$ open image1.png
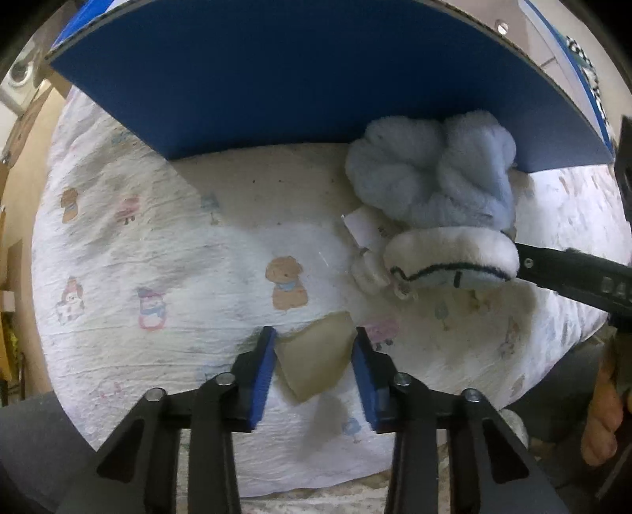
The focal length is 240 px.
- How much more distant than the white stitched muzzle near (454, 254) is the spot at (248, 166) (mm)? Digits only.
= 45
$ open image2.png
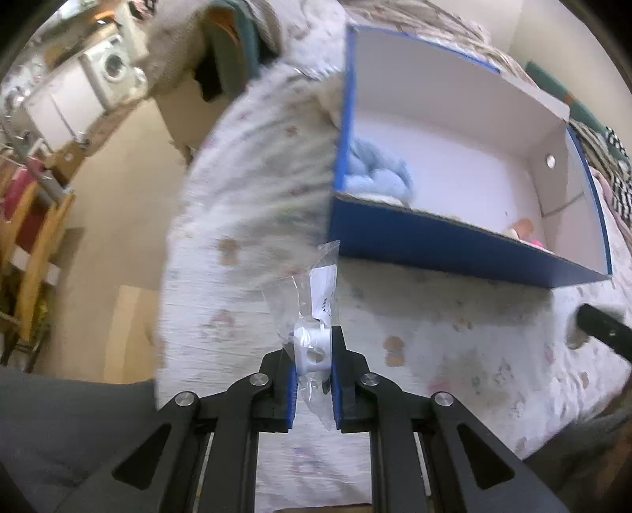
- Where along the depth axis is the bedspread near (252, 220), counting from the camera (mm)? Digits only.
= 236
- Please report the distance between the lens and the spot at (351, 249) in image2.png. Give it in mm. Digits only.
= 202
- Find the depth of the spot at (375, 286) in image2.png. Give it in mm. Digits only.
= 216
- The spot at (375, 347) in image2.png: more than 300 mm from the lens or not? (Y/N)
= N
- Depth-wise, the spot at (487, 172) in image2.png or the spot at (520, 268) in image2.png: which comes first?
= spot at (520, 268) in image2.png
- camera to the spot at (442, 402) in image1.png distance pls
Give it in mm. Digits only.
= 69
